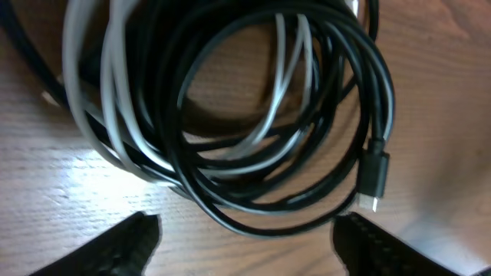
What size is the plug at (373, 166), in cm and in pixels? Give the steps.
Actual span ≈ 3.2 cm
Endpoints: (367, 208), (377, 139)
Span in pixels = √((377 − 367)² + (208 − 139)²) = 70 px
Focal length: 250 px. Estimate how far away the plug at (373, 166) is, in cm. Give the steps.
Distance = focal length × actual span / span in pixels = 250 × 3.2 / 70 = 11.4 cm
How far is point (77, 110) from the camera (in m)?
0.079
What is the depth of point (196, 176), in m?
0.098
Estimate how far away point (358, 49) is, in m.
0.100
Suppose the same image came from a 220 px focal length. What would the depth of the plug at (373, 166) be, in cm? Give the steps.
Distance = focal length × actual span / span in pixels = 220 × 3.2 / 70 = 10.1 cm
